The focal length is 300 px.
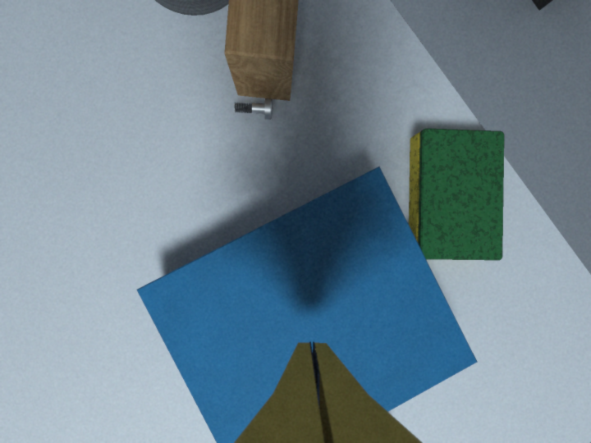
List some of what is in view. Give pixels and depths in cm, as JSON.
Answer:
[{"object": "bolt", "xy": [255, 108], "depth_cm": 22.9}, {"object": "box", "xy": [306, 293], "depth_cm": 19.7}, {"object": "block", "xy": [261, 47], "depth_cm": 17.9}, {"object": "sponge", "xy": [457, 194], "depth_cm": 22.4}]

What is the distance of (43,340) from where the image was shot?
230 millimetres

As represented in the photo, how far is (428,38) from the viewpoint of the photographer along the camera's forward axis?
1.070 metres

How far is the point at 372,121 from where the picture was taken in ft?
0.804

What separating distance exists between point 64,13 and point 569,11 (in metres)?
1.592

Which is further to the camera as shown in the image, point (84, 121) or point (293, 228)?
point (84, 121)

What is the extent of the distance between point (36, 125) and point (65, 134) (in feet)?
0.073

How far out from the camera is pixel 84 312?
23.2cm

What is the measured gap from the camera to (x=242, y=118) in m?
0.239

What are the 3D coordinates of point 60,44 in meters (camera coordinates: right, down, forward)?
(-0.183, -0.137, 0.232)

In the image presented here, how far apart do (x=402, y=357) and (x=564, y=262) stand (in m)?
0.175

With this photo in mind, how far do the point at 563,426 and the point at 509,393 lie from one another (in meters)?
0.056

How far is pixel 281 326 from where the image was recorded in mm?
196

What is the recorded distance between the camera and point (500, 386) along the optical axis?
25.0cm

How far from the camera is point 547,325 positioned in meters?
0.252

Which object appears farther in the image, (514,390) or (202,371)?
(514,390)

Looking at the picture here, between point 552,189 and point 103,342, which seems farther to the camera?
point 552,189

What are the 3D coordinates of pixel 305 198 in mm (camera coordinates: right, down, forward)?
(8, -19, 242)
